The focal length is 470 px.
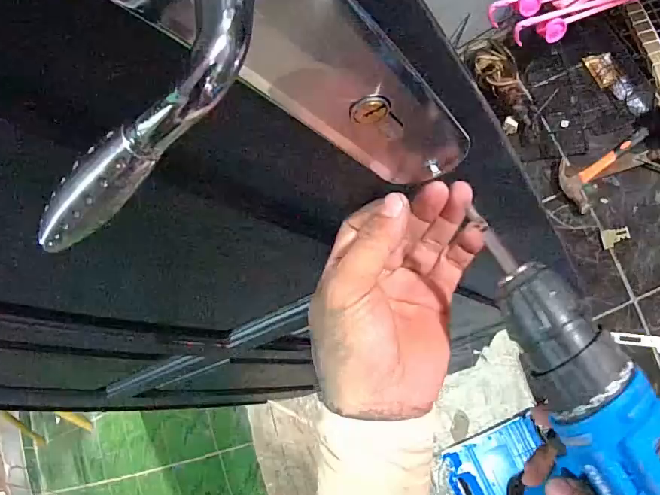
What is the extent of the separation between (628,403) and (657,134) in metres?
1.000

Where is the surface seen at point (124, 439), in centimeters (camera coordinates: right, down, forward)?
(-91.0, 78.8, 172.2)

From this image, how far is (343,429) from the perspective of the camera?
22.6 centimetres

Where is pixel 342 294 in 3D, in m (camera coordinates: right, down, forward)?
(0.006, 0.023, 0.226)

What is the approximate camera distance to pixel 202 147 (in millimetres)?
319

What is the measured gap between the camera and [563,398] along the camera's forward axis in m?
0.182

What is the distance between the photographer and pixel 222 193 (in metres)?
0.341

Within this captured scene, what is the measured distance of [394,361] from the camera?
0.743ft

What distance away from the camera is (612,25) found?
0.929 meters

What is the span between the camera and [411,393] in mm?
229

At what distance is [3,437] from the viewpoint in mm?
2216

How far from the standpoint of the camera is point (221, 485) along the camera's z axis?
1.416 meters

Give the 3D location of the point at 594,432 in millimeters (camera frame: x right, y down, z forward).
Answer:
(116, 83, 171)
